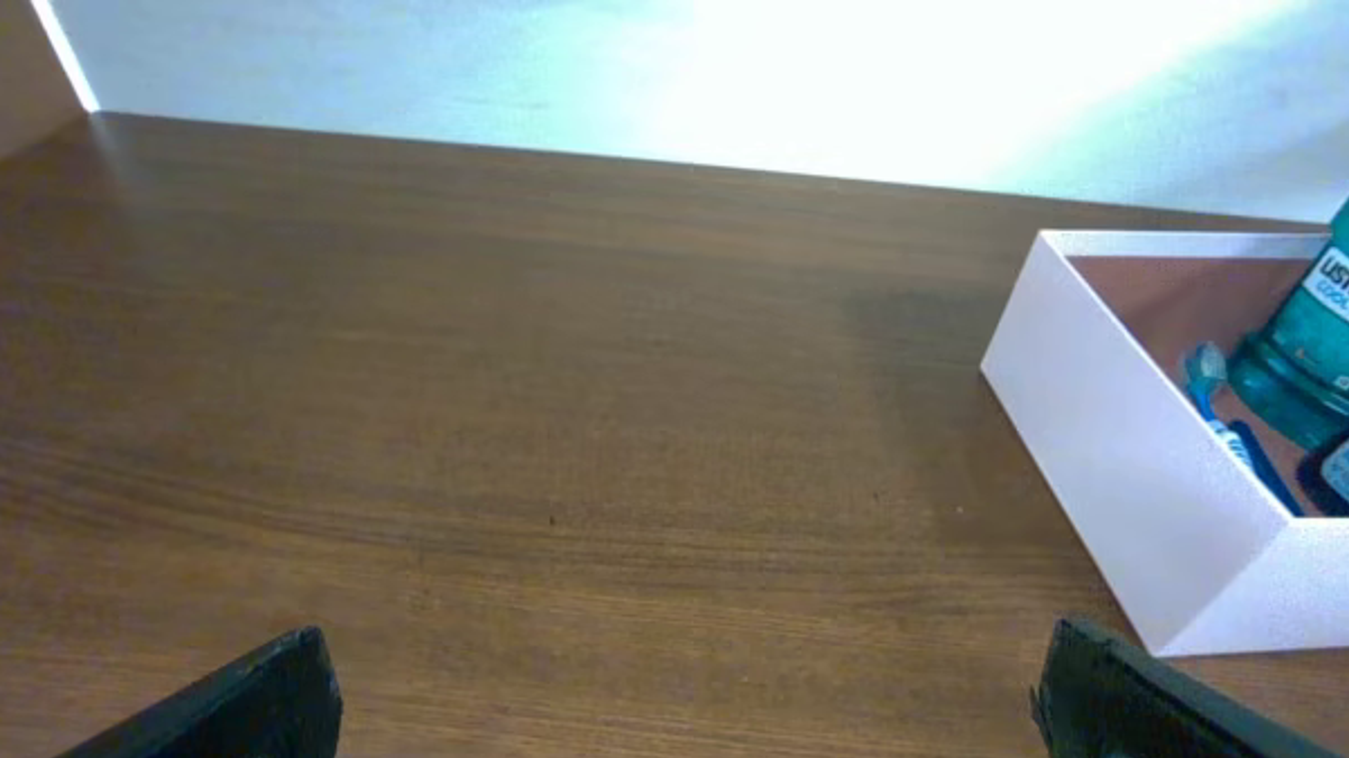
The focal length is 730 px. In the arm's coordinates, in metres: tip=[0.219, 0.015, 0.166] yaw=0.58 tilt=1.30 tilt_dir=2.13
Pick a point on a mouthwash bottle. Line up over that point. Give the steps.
Mouthwash bottle: pixel (1345, 326)
Spot straight below the gripper: below the image
Error right in the image ≈ 0.341 m
Error up in the image ≈ 0.255 m
Image right, in the arm's axes = (cos(yaw), sin(yaw)) = (cos(0.58), sin(0.58)) = (0.836, 0.548)
Image up, in the arm's axes = (-sin(yaw), cos(yaw)) = (-0.548, 0.836)
Move = error right × image right + error up × image up = 0.341 × (0.836, 0.548) + 0.255 × (-0.548, 0.836) = (0.145, 0.400) m
Goal = tip + move = (0.219, 0.015) + (0.145, 0.400) = (0.364, 0.415) m
Length of the move = √(0.145² + 0.400²) = 0.425 m
Lined up before moving (within 0.02 m)? 0.425 ≥ 0.02, so no
